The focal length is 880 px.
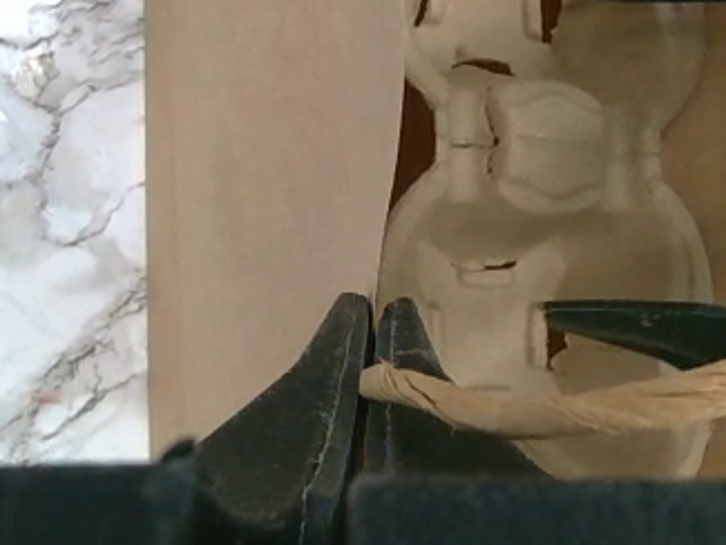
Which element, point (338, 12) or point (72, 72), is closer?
point (338, 12)

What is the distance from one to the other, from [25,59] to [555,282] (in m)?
0.263

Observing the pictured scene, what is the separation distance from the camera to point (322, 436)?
8.7 centimetres

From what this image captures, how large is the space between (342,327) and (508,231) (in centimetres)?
13.7

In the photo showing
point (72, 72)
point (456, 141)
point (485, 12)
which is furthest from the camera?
point (72, 72)

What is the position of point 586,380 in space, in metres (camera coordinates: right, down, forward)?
(0.067, 0.032, 0.263)

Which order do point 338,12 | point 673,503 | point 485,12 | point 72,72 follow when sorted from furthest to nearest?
point 72,72, point 485,12, point 338,12, point 673,503

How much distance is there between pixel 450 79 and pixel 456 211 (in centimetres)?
3.9

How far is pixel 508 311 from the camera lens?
0.883 feet

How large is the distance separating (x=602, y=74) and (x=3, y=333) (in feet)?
0.915

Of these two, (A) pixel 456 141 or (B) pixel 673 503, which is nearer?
(B) pixel 673 503

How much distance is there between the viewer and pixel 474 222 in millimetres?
249

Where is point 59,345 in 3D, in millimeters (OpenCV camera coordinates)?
(-136, 32, 404)

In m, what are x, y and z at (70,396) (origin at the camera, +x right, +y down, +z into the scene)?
(-0.131, 0.055, 0.407)

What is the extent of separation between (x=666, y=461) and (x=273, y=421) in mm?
165

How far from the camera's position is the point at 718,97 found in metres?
0.250

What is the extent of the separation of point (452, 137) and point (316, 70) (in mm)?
61

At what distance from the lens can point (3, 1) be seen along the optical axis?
0.387 metres

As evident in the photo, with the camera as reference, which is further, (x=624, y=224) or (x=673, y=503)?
(x=624, y=224)

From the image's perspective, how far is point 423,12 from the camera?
0.268 m

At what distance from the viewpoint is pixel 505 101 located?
22.8 centimetres

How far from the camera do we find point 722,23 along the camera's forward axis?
24.9 centimetres

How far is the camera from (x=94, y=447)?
413mm
